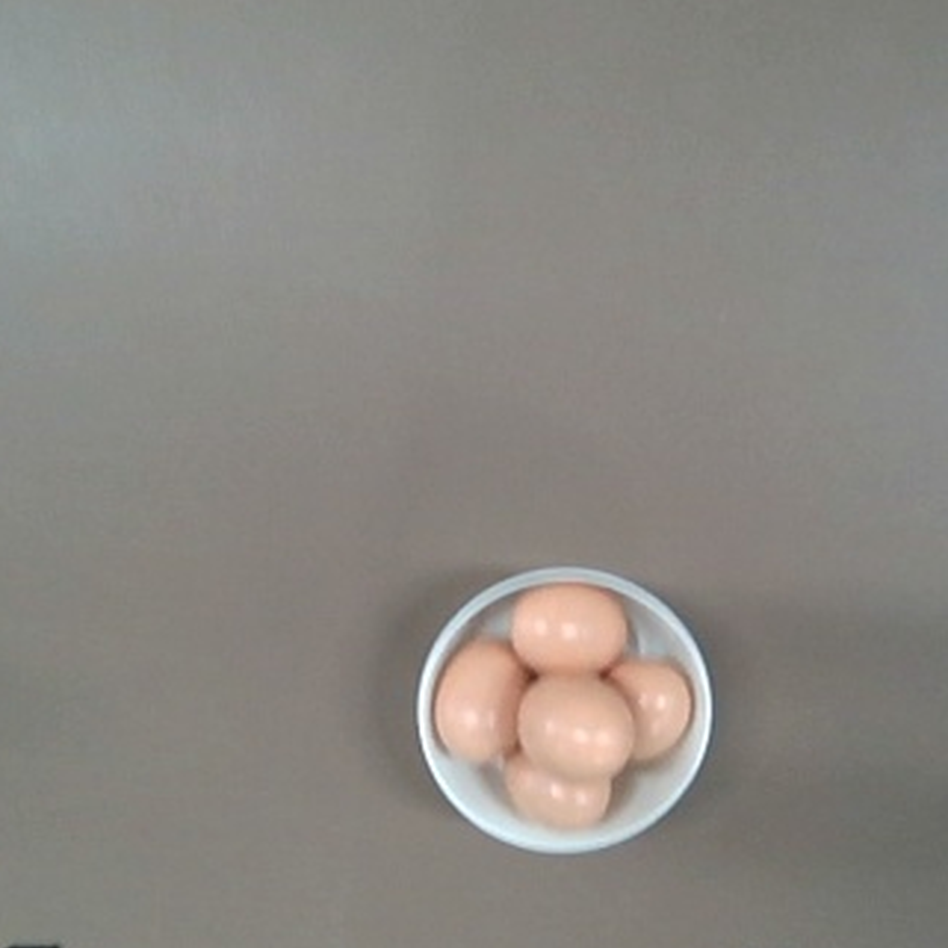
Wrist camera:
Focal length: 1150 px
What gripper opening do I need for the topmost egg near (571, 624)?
I'd say 1.8 inches.
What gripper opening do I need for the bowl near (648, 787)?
I'd say 4.7 inches.
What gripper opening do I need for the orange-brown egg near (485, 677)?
I'd say 1.2 inches.
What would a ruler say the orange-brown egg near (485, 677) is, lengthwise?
1.9 inches, roughly.
